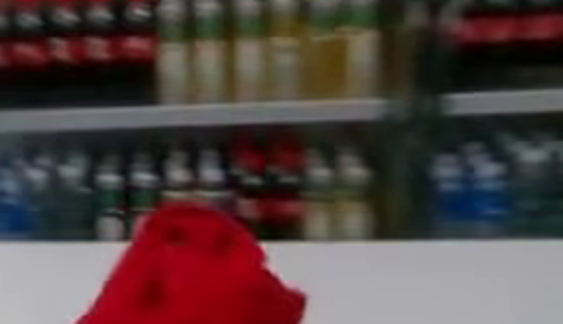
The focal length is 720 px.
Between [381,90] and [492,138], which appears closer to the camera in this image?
[381,90]

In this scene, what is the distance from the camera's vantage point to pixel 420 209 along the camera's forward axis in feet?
4.81

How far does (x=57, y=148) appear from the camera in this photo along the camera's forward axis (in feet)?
5.27

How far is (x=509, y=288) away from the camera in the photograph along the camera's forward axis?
2.010ft

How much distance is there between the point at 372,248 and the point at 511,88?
0.92 meters

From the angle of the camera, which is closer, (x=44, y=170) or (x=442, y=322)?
(x=442, y=322)

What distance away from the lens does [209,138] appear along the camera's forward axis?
1673 mm

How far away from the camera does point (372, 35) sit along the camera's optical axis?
1.45 m

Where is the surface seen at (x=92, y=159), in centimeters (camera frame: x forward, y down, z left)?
(156.9, -0.6, 42.4)

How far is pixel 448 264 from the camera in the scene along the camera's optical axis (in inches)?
25.55

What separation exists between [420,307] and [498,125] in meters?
1.24

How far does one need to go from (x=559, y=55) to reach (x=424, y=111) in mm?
322

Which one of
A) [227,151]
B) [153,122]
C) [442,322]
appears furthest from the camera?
[227,151]

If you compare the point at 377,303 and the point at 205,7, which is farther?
the point at 205,7

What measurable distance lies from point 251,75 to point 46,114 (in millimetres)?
410

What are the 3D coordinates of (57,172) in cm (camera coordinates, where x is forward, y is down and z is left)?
(144.8, 2.1, 46.7)

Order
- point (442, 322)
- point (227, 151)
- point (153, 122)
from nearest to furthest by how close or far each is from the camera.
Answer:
1. point (442, 322)
2. point (153, 122)
3. point (227, 151)

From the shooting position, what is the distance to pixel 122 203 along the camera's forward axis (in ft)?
4.85

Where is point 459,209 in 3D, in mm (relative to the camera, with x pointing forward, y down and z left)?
(1558, 100, -349)

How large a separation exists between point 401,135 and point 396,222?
178 millimetres

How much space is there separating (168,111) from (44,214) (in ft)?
1.13

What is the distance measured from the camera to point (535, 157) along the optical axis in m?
1.57

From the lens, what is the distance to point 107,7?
137.7 cm
